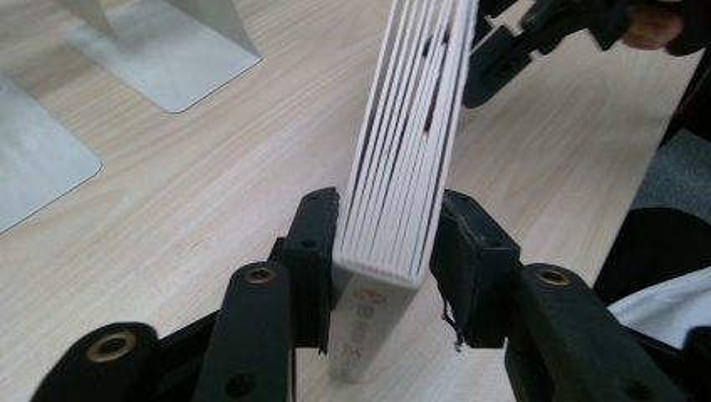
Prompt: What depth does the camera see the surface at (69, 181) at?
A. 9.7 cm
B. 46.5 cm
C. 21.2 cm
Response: C

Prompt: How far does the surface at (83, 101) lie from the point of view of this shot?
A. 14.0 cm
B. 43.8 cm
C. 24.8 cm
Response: C

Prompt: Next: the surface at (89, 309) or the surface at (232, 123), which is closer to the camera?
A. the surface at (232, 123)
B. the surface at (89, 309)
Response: B

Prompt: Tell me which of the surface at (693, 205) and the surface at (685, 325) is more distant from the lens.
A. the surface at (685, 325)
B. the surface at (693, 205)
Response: B

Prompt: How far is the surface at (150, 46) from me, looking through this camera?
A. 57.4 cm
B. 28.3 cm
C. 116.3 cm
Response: B

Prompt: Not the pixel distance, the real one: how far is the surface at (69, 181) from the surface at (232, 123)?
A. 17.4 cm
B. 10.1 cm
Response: B

